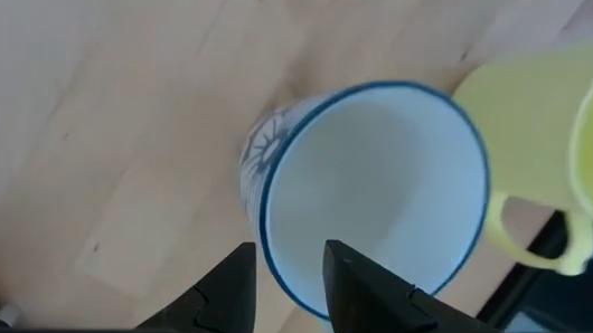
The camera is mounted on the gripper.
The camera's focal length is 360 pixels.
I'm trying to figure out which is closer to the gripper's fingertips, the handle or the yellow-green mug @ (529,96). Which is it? the yellow-green mug
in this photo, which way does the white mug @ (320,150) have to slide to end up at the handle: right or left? right
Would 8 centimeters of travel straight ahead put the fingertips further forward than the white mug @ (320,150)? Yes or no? no
